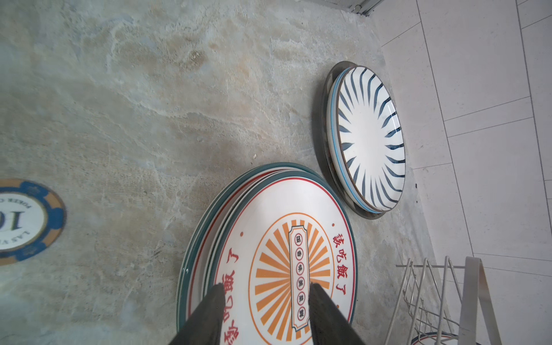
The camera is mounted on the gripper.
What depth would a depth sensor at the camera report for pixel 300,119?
around 239 mm
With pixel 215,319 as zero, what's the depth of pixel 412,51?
around 388 mm
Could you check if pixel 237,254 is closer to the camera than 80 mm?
no
